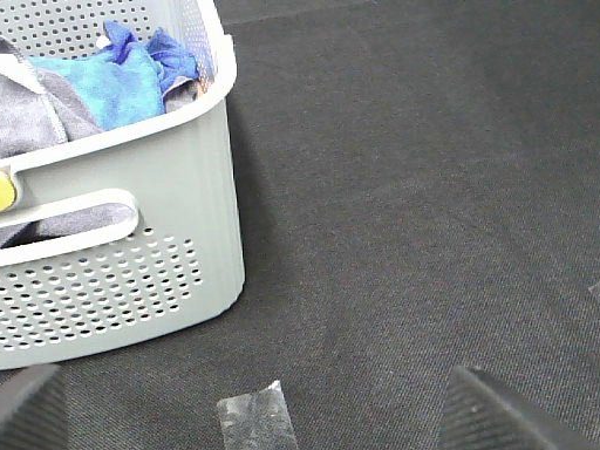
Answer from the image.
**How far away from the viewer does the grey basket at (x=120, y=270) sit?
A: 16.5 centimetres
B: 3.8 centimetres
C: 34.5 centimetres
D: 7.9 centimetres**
C

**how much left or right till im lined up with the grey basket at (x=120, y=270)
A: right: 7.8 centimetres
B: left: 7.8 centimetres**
B

